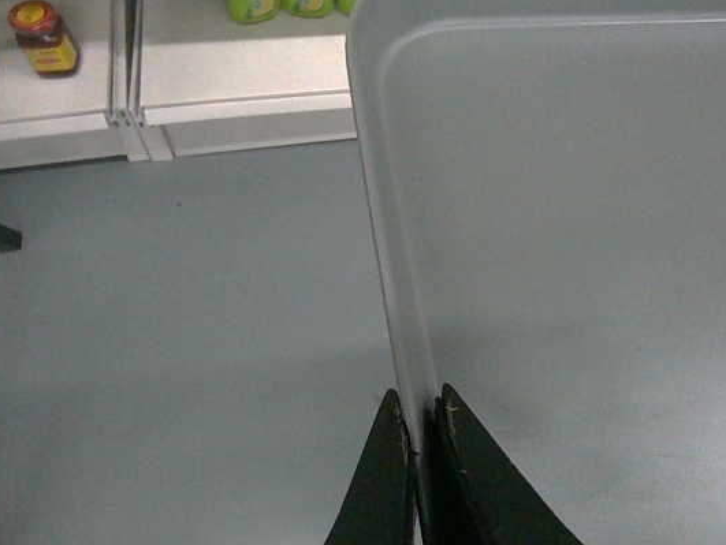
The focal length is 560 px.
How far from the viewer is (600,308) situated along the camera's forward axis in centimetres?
11.3

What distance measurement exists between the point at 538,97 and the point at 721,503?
0.332 feet

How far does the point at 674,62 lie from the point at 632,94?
20 mm

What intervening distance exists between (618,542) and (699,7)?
0.15 metres

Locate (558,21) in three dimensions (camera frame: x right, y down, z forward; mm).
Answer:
(54, -70, 153)

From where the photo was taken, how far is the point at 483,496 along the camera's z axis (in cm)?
7.0

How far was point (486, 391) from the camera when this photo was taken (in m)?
0.11

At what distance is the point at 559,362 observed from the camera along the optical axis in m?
0.11

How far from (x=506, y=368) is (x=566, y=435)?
17 millimetres

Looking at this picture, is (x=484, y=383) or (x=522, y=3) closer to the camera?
(x=484, y=383)

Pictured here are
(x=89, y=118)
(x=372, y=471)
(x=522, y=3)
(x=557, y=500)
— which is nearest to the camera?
(x=372, y=471)

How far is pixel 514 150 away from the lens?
0.14 meters

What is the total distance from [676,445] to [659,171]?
6.7cm

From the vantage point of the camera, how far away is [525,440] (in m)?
0.10

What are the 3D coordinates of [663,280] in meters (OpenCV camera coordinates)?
(0.064, 0.002, 0.116)

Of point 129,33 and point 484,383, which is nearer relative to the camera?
point 484,383

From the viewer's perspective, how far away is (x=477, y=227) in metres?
0.12

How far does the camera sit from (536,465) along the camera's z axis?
0.324ft

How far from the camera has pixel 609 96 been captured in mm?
144

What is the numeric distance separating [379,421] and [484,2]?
4.70 inches

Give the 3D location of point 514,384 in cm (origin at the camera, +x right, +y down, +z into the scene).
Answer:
(2.9, 2.2, 10.7)

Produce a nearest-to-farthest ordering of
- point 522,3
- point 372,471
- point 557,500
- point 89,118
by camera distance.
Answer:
point 372,471 < point 557,500 < point 522,3 < point 89,118

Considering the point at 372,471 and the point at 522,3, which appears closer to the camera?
the point at 372,471
